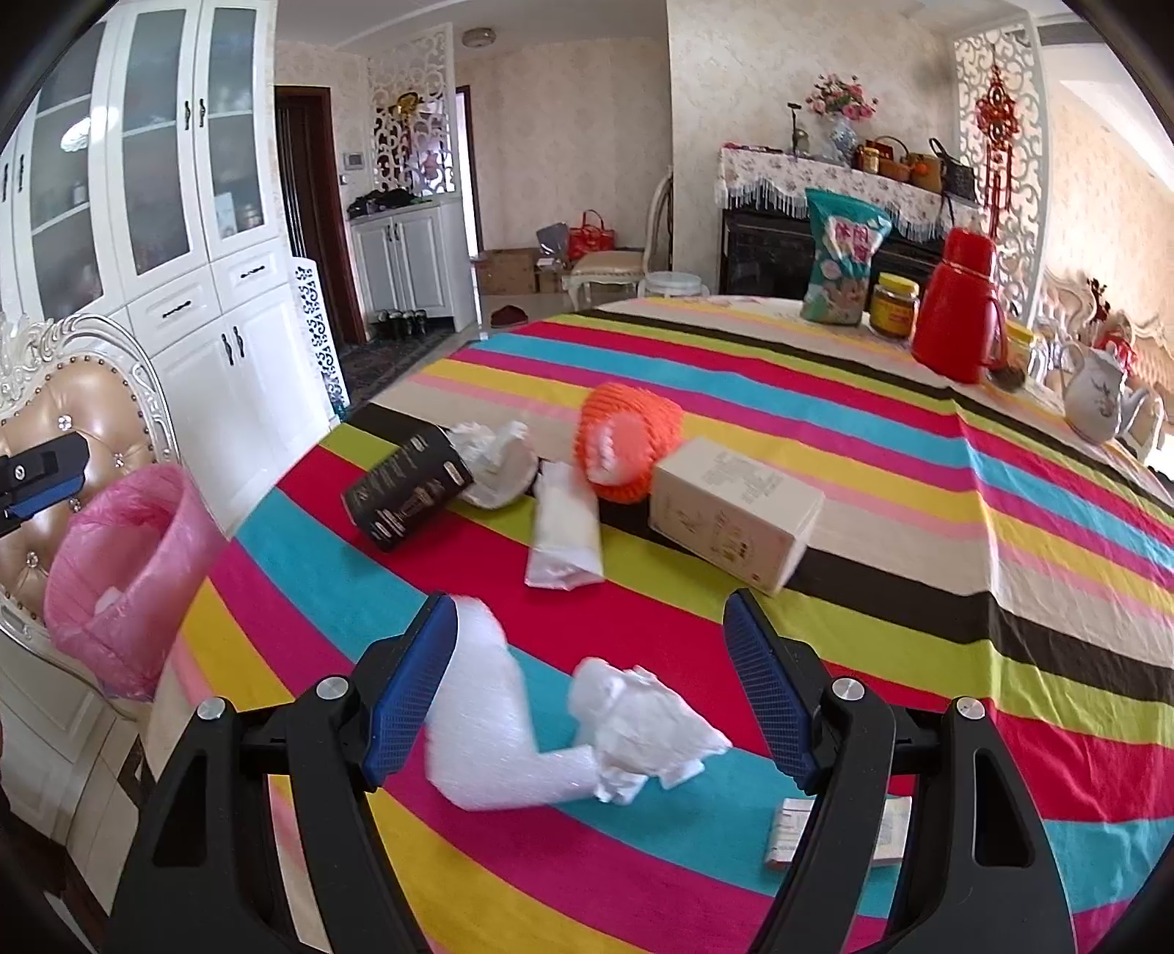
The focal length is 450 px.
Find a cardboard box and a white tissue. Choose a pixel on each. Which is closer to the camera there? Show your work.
Cardboard box: at (735, 511), depth ≈ 24.5 cm
White tissue: at (642, 730), depth ≈ 14.9 cm
Compare the depths: 14.9 < 24.5
Closer: white tissue
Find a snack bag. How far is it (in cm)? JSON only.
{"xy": [850, 230], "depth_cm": 56.0}
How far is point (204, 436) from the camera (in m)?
1.174
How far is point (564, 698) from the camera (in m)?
0.209
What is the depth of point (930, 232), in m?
1.611
